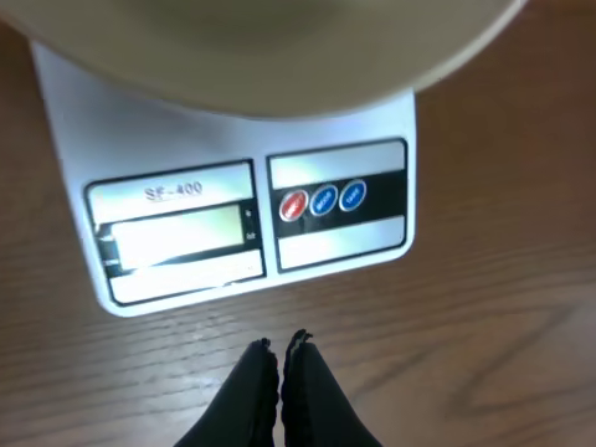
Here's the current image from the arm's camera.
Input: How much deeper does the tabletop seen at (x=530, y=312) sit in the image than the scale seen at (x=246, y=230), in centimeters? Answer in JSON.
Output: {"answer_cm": 8.2}
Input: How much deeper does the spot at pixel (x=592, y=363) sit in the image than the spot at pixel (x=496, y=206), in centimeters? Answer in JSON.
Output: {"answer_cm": 4.8}
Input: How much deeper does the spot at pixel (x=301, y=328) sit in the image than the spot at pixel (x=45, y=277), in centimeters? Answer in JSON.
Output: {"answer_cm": 4.1}
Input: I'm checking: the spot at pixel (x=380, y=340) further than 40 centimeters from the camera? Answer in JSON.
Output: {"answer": false}
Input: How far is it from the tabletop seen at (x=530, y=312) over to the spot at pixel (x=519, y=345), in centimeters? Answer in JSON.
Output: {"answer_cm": 2.3}
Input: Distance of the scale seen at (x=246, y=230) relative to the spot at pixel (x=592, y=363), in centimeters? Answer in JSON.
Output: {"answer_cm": 27.1}
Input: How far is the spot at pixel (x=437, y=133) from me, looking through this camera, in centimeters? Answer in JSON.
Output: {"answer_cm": 21.9}
